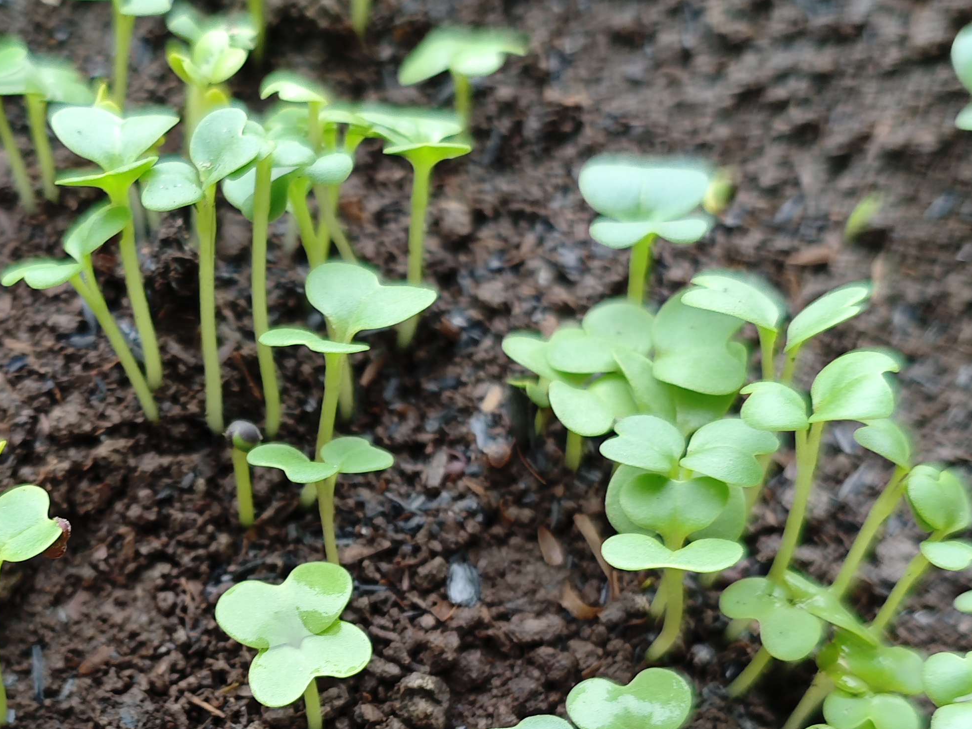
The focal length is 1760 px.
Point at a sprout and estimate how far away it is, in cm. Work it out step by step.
Pixel: (200, 194)
Edges: (208, 426), (212, 113)
Size in pixels = √((212 − 208)² + (426 − 113)²) = 313 px
True size ≈ 4.0 cm
Distance = focal length × true size / size in pixels = 1760 × 4.0 / 313 = 22.5 cm
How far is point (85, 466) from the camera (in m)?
0.249
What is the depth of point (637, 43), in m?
0.302
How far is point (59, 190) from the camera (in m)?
0.280
